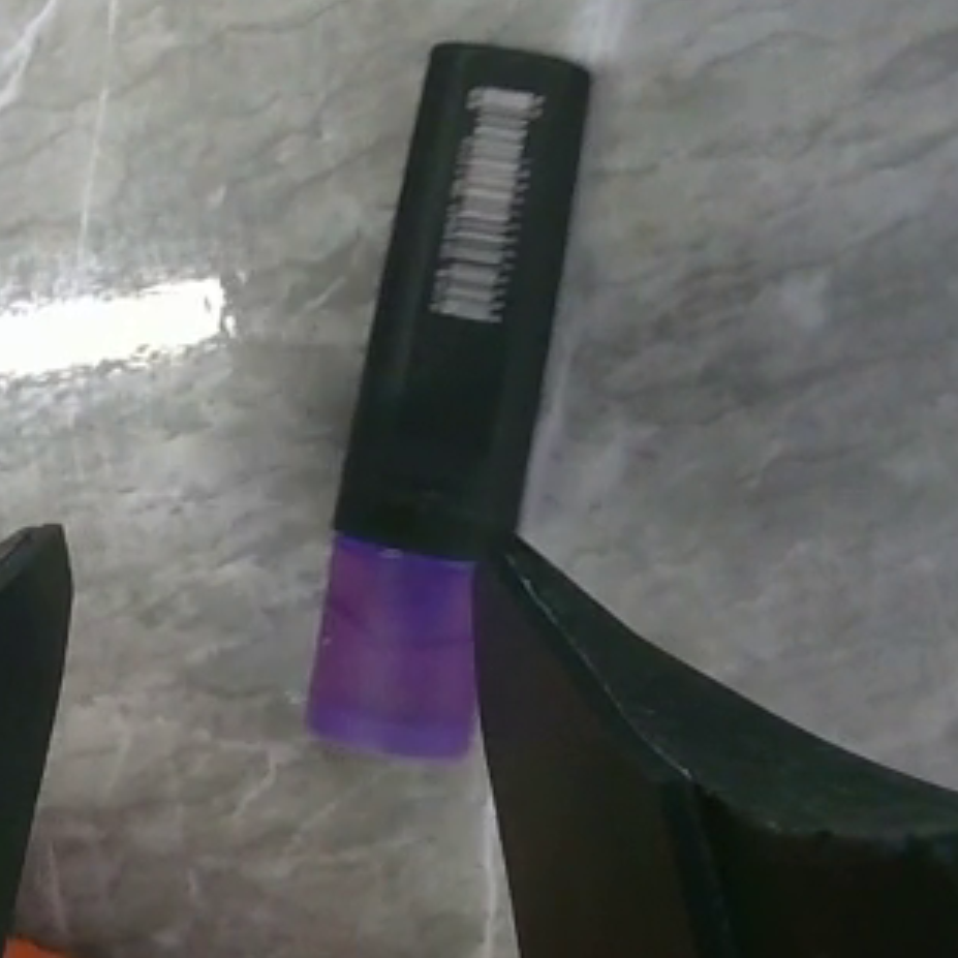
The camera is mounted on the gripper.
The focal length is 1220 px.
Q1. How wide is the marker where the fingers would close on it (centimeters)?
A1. 2.6 centimetres

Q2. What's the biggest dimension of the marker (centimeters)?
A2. 10.5 centimetres

